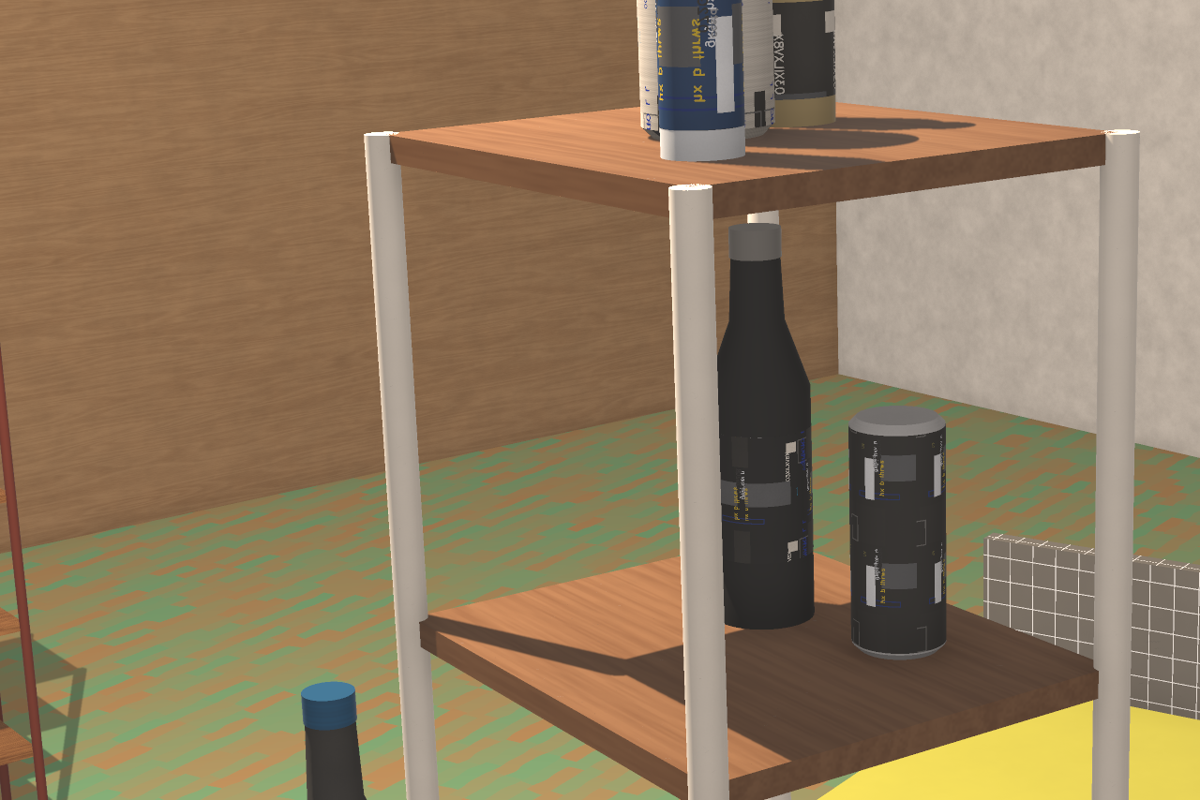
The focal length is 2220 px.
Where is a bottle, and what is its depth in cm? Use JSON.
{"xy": [763, 445], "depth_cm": 125.7}
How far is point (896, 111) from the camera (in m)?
1.267
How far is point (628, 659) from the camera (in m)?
1.243
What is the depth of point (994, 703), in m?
1.160
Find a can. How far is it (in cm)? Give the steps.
Pixel: (897, 531)
Opposite edges: (896, 406), (898, 658)
Span in pixels = √((898 - 896)² + (658 - 406)²) = 252 px
True span ≈ 13.9 cm
Distance from the camera = focal length · true span / span in pixels = 2220 · 13.9 / 252 = 122.5 cm
